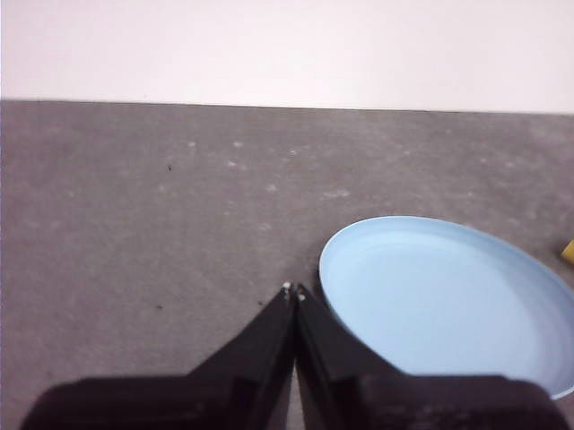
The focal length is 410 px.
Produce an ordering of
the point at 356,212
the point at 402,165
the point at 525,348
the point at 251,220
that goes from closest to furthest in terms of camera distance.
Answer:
1. the point at 525,348
2. the point at 251,220
3. the point at 356,212
4. the point at 402,165

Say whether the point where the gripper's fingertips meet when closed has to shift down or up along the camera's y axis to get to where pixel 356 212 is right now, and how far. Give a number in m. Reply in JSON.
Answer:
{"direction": "up", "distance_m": 0.030}

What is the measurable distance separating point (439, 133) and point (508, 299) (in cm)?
45.7

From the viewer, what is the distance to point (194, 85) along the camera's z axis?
2.374ft

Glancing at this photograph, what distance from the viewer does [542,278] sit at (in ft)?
1.133

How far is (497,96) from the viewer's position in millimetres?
890

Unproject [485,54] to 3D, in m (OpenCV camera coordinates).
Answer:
(0.388, -0.328, 0.830)

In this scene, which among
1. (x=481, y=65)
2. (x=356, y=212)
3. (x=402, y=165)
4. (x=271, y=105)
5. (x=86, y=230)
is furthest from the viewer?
(x=481, y=65)

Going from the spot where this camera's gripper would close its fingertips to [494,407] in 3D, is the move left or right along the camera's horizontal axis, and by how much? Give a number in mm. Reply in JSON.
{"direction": "right", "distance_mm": 25}

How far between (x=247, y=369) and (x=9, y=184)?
1.487 ft

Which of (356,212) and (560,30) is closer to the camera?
(356,212)

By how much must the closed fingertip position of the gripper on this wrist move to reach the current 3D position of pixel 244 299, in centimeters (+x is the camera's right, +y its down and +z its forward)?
(-3.8, 3.8, 18.0)

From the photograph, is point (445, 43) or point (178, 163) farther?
point (445, 43)

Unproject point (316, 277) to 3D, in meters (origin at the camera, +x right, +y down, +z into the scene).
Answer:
(0.019, 0.052, 0.346)

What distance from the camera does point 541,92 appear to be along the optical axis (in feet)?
3.001

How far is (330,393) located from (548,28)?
39.64 inches

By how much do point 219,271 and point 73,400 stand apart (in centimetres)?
28.8

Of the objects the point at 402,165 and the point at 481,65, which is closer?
the point at 402,165

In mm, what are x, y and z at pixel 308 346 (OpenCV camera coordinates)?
(3, 30, 94)

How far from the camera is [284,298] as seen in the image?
0.385 ft

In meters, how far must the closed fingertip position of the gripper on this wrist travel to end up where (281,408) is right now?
0.039

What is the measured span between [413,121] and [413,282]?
1.695 ft

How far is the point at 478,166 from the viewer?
0.618m

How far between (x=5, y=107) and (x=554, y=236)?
0.772 metres

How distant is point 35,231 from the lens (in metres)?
0.358

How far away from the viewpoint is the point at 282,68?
74.6 cm

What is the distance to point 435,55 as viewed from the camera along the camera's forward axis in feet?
2.644
